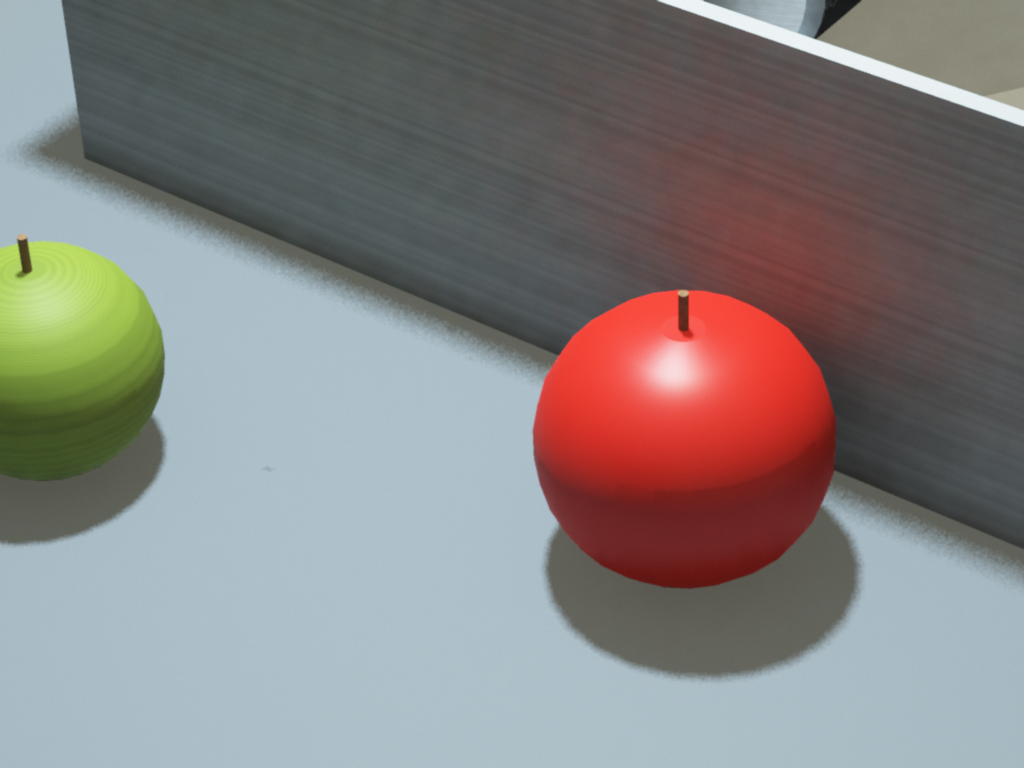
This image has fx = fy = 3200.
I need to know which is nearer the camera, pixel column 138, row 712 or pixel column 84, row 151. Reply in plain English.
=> Closer: pixel column 138, row 712
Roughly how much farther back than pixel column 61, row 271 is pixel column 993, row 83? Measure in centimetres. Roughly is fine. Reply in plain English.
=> 14 cm.
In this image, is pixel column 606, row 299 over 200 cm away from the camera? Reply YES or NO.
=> NO.
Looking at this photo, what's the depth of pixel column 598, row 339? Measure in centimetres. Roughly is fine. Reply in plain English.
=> I'd say 75 cm.
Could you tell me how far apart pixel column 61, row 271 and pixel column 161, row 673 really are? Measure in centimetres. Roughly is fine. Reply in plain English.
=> Close to 11 cm.
